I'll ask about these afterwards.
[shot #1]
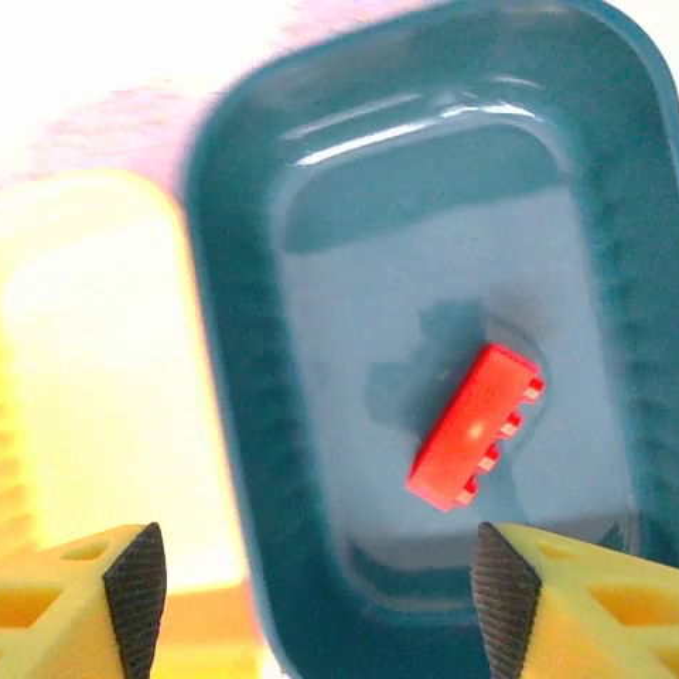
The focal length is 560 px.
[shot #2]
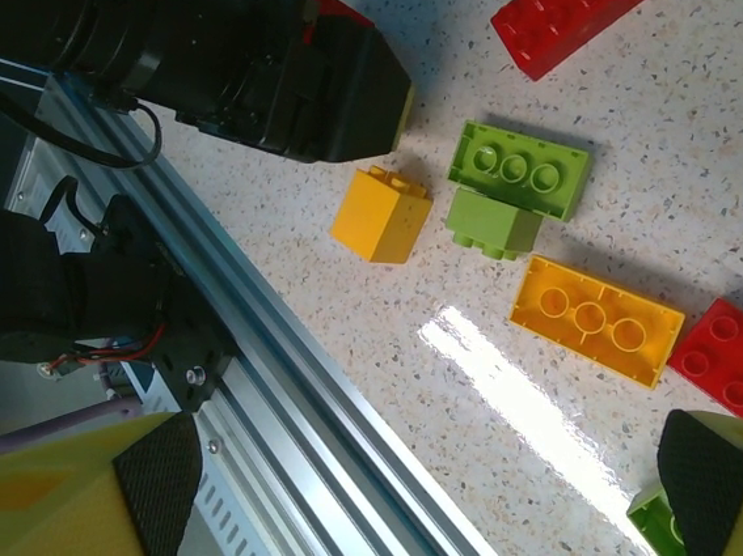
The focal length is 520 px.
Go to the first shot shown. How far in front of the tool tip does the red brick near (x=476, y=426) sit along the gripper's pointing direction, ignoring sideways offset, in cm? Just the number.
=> 11
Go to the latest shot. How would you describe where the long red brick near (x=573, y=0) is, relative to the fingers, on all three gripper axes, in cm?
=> 6 right, then 7 up, then 18 forward
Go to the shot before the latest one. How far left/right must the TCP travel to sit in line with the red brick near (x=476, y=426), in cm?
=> 6 right
